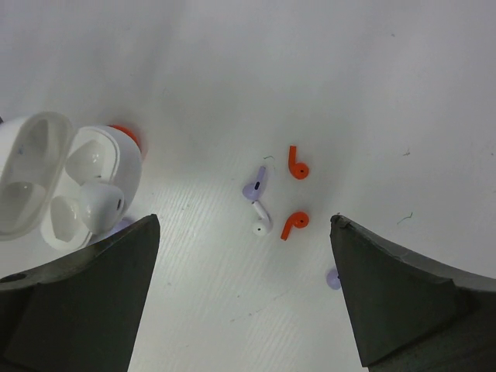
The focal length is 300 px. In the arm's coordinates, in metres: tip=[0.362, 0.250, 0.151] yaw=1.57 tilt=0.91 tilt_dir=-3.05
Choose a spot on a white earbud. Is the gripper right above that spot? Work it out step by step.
White earbud: at (262, 226)
Spot straight below the gripper: (262, 206)
Error right in the image ≈ 0.000 m
Error up in the image ≈ -0.018 m
Image right, in the arm's axes = (cos(yaw), sin(yaw)) = (cos(1.57), sin(1.57)) = (0.001, 1.000)
Image up, in the arm's axes = (-sin(yaw), cos(yaw)) = (-1.000, 0.001)
Move = error right × image right + error up × image up = 0.000 × (0.001, 1.000) + (-0.018) × (-1.000, 0.001) = (0.018, 0.000) m
Target = tip + move = (0.362, 0.250) + (0.018, 0.000) = (0.380, 0.250) m
Distance to move = √(0.018² + 0.000²) = 0.018 m
Lined up (within 0.02 m)? 0.018 < 0.02, so yes
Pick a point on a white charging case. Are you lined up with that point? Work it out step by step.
White charging case: at (49, 156)
Spot straight below the gripper: (262, 206)
Error right in the image ≈ -0.061 m
Error up in the image ≈ 0.027 m
Image right, in the arm's axes = (cos(yaw), sin(yaw)) = (cos(1.57), sin(1.57)) = (0.001, 1.000)
Image up, in the arm's axes = (-sin(yaw), cos(yaw)) = (-1.000, 0.001)
Move = error right × image right + error up × image up = -0.061 × (0.001, 1.000) + 0.027 × (-1.000, 0.001) = (-0.027, -0.061) m
Target = tip + move = (0.362, 0.250) + (-0.027, -0.061) = (0.335, 0.189) m
Distance to move = √((-0.027)² + (-0.061)²) = 0.067 m
Lined up (within 0.02 m)? 0.067 ≥ 0.02, so no
